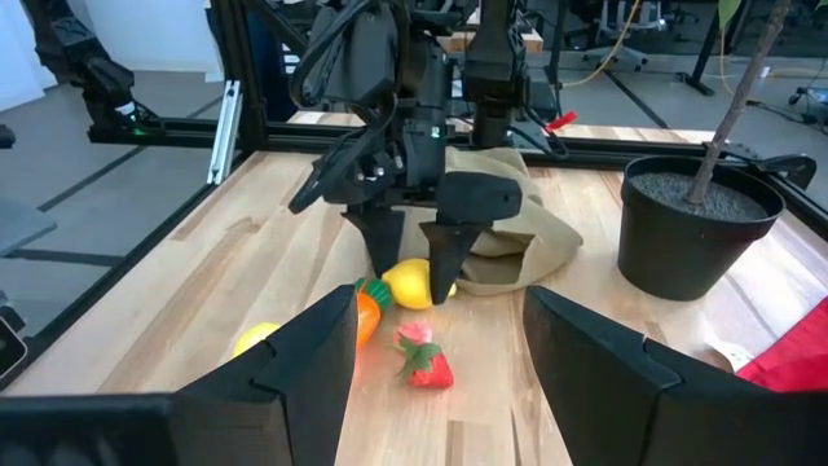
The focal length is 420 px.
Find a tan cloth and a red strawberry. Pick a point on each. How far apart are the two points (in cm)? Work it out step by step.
Tan cloth: pixel (531, 244), depth ≈ 36.6 cm
Red strawberry: pixel (427, 369), depth ≈ 28.7 cm
Offset in the image plane ≈ 12.5 cm
Depth offset = 36.6 - 28.7 = 7.9 cm
Straight-line distance = √(offset in the image plane² + depth offset²) = √(12.5² + 7.9²) = 14.8 cm
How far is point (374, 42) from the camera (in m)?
0.24
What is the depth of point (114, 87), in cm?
61.7
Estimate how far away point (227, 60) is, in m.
0.57
